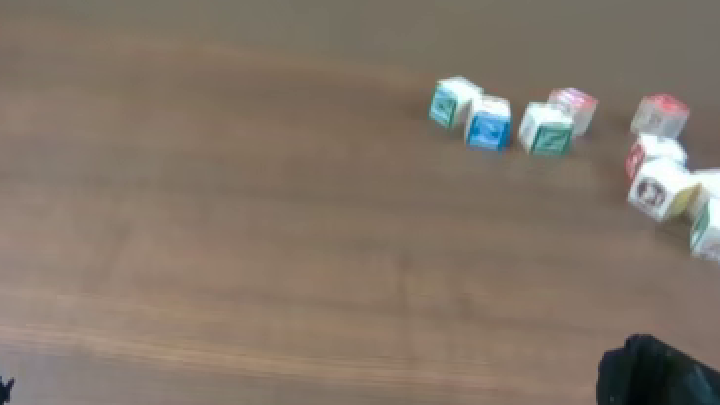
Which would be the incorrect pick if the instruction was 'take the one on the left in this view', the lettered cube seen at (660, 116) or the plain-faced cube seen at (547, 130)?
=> The lettered cube
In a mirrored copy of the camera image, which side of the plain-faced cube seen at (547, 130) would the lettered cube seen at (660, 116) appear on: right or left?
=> Left
